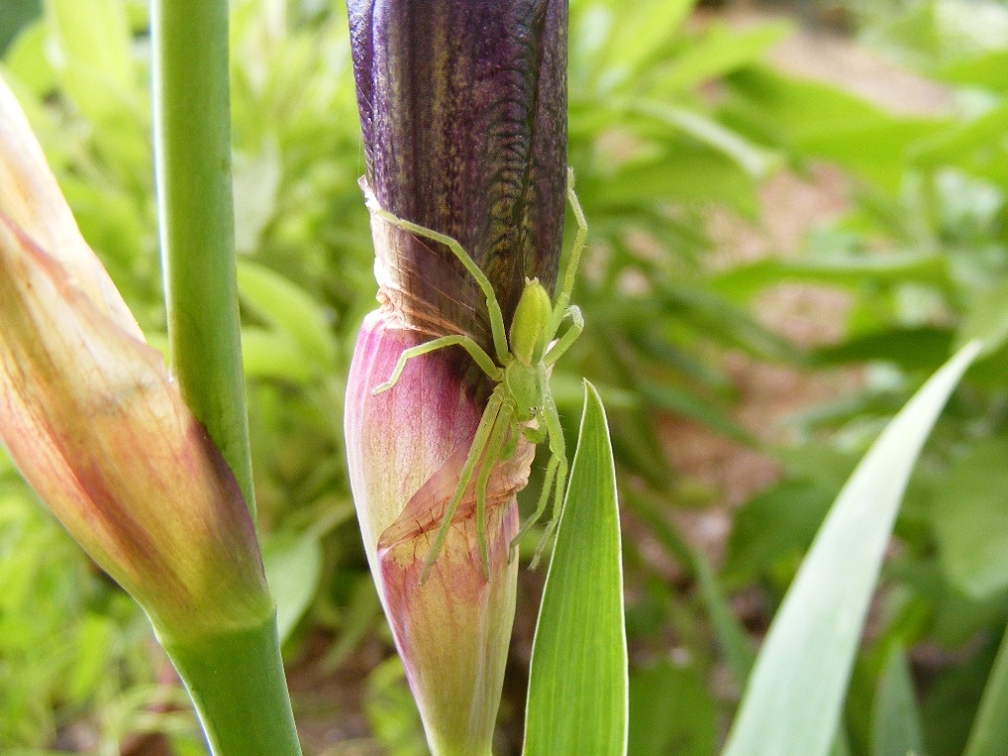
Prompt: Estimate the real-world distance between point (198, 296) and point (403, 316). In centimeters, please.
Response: 1.8

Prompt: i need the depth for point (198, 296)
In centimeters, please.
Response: 11.3

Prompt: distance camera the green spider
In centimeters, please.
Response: 12.4

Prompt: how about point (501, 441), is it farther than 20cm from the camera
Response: No

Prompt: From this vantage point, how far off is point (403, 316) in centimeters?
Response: 12.2

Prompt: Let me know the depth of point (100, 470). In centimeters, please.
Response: 11.2

